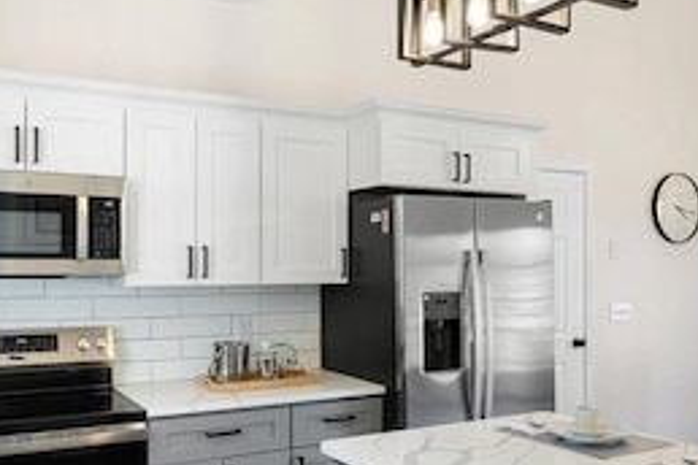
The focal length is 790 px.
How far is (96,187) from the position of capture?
130 inches

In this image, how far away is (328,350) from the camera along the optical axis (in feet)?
13.4

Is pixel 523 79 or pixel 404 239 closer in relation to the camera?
pixel 404 239

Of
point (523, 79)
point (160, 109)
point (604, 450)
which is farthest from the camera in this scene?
point (523, 79)

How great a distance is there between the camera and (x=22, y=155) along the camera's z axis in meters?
3.22

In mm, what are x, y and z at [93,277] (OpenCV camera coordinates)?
(-1072, 192, 3399)

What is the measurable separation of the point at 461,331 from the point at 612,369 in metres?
2.15

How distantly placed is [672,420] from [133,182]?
419 cm

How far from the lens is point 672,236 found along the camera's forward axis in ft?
18.4

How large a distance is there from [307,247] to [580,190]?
7.43 feet

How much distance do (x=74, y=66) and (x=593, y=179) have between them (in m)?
3.34

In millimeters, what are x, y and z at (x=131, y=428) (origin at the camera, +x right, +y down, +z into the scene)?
(-822, 749, 3041)

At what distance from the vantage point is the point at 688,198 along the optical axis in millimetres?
5735

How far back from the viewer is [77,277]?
336cm

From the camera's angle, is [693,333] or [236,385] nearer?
[236,385]

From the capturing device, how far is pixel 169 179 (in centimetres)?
351

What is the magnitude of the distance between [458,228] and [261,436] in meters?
1.28

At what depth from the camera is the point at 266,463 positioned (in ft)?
10.9

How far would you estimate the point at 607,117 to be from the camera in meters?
5.37

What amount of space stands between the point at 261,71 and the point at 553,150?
2.05m

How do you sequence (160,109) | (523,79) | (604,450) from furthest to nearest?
(523,79), (160,109), (604,450)

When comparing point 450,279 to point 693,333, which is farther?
point 693,333

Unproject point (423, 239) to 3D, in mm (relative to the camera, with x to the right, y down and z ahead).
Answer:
(342, 33, 3569)
